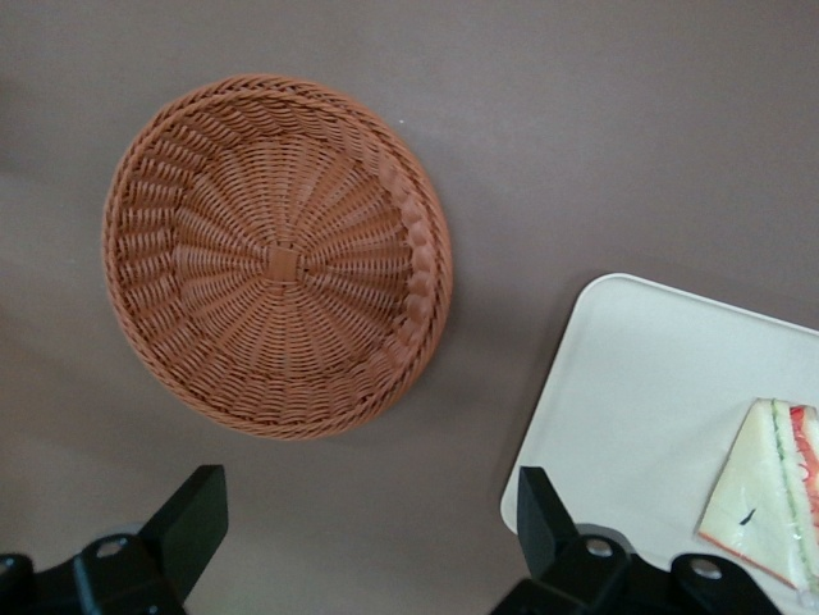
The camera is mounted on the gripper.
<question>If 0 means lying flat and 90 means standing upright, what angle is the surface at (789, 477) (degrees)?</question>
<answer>35</answer>
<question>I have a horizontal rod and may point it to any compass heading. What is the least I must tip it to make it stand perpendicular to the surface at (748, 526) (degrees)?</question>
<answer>49</answer>
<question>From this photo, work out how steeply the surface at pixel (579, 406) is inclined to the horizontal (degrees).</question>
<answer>1</answer>
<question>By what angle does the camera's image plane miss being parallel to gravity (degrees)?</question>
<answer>76</answer>
